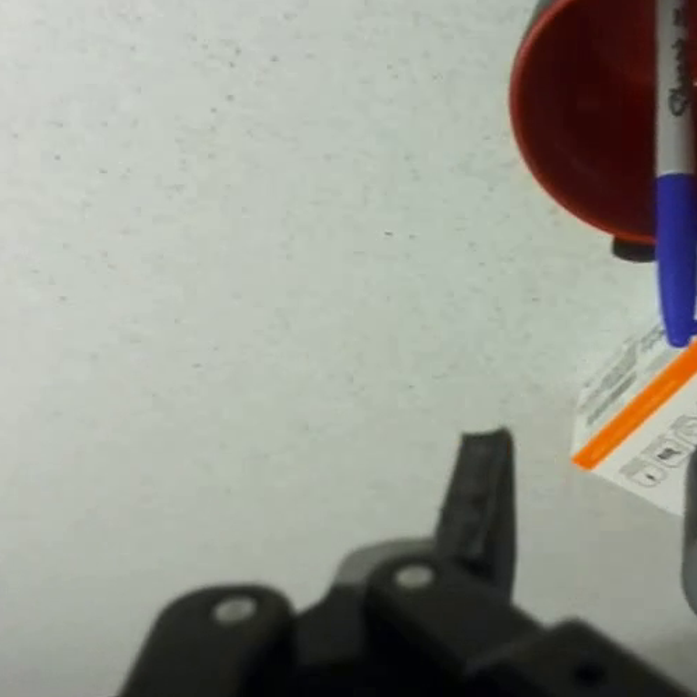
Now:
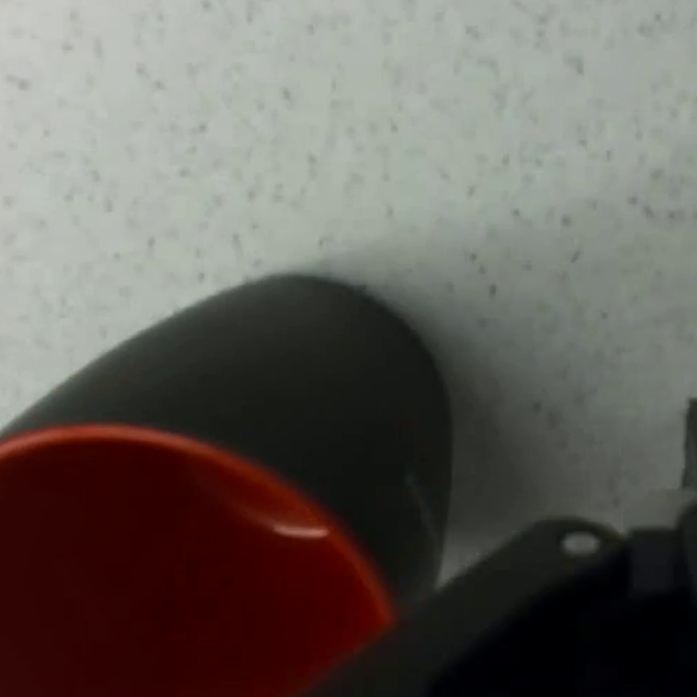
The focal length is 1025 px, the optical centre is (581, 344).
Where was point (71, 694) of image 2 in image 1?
[580, 182]
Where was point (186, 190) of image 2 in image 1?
out of view
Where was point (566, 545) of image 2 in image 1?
on the gripper
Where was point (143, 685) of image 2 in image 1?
[611, 180]
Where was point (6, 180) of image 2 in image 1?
out of view
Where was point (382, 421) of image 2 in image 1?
out of view
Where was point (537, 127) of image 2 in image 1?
out of view
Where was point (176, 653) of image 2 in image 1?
[621, 164]
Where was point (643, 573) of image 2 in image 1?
on the gripper
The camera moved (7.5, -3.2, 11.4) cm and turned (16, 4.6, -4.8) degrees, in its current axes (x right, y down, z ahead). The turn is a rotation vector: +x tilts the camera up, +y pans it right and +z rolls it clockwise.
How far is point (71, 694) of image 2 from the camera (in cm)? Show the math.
Match in image 1: (580, 182)
Lens distortion: small
With the camera's turn undone = (580, 182) rotated by (-16, -4.6, 4.8) degrees = (499, 467)
Disparity in x = 499 - 71 = 428 px
Pixels from centre = 499 - 581 = -82 px
Depth = (focal length * move right - pixels from centre * move ahead) / disparity = (1025 * 7.5 - (-82) * 11.4) / 428 = (7687.5 - (-934.8)) / 428 = 8622.3 / 428 = 20.1 cm
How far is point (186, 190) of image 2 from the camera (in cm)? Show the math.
Match in image 1: out of view, so can't triangulate
Depth by eye ~ 23.4 cm
